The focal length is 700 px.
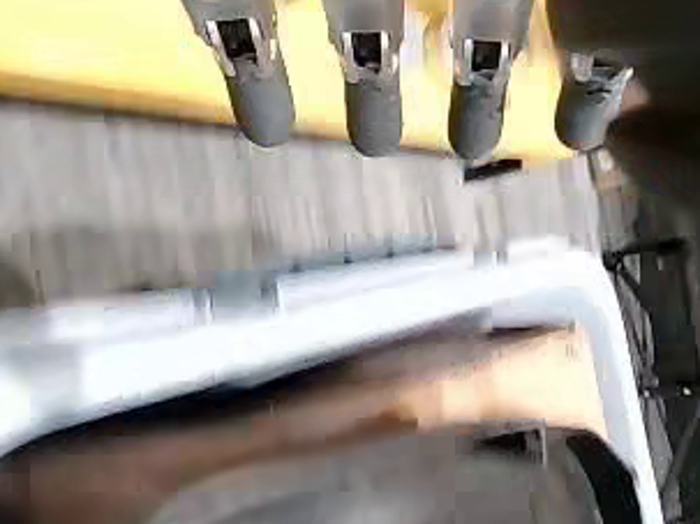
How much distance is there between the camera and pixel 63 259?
0.673m

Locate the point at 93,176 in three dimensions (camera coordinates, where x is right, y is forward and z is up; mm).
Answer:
(-245, 704, 83)

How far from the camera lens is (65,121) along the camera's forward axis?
690mm

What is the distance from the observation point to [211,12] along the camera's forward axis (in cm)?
12.9

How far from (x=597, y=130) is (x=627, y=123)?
0.085 meters

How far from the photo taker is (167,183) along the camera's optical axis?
29.89 inches

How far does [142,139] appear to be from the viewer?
74.5cm

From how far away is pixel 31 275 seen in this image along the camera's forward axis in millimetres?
650

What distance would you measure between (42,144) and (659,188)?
0.688m

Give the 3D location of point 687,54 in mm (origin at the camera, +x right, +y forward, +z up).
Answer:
(28, 55, 17)

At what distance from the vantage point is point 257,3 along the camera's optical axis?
0.426 ft

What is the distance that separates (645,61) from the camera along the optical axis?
0.060m

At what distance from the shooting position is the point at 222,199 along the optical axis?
2.656 ft

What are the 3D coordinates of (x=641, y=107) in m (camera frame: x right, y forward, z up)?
(0.029, 0.066, 0.015)
